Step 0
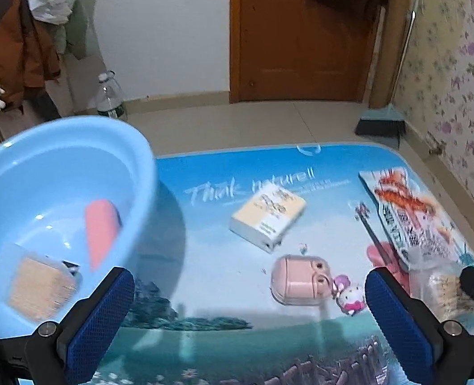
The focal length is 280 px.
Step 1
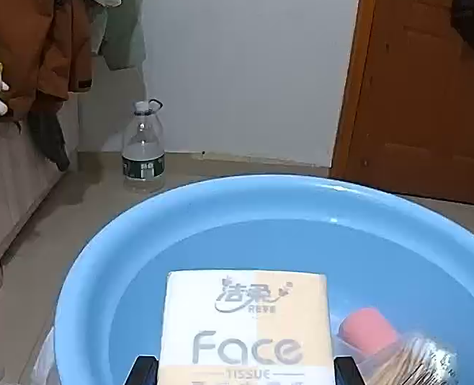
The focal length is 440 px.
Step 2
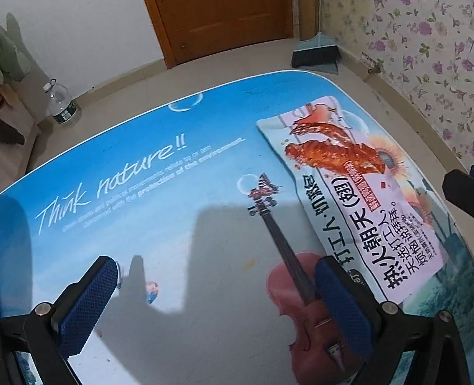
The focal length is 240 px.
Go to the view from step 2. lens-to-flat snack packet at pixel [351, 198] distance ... 5.0 inches
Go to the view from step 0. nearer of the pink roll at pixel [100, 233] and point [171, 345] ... point [171, 345]
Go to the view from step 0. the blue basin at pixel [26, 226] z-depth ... 9.6 inches
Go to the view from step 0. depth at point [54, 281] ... 7.8 inches
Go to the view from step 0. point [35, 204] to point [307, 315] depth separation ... 2.1 inches
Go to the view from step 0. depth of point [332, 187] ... 12.1 inches
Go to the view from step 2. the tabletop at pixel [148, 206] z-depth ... 5.9 inches
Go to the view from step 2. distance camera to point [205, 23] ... 44.4 inches
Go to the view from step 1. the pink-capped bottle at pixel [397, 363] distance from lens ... 8.3 inches
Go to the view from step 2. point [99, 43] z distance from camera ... 38.4 inches
